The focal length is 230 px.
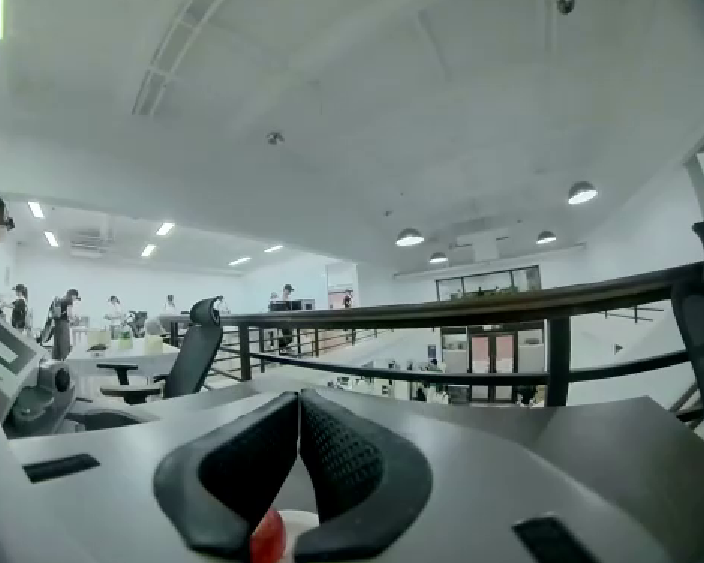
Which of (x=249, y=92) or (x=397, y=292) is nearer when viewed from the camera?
(x=249, y=92)

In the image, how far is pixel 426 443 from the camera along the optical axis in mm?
404

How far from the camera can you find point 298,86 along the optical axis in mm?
2193

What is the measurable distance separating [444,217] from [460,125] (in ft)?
10.152

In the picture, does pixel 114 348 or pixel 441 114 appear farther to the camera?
pixel 441 114

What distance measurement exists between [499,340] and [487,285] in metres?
2.066

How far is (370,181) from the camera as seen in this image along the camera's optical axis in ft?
14.339

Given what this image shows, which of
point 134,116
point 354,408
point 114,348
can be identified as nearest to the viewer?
point 354,408

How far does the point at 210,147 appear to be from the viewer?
2.477 meters

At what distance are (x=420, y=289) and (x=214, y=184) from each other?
19.621ft

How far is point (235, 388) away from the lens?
27.68 inches

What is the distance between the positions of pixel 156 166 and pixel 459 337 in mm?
8393

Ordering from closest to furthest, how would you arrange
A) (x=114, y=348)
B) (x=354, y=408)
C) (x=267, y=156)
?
(x=354, y=408) < (x=114, y=348) < (x=267, y=156)

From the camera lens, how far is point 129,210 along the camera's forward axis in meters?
1.829

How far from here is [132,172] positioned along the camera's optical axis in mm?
1752

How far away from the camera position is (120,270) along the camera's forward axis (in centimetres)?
428.6

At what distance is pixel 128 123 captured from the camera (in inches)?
59.97

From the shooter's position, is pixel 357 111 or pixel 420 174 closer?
pixel 357 111

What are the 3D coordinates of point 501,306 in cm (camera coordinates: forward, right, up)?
(60.5, 42.2, -6.8)

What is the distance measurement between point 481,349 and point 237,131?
340.52 inches

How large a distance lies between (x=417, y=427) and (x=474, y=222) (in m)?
6.485

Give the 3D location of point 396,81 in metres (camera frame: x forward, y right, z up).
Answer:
(2.336, 0.674, 2.491)

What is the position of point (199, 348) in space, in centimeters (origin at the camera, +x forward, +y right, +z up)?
(106.8, -85.0, -39.1)
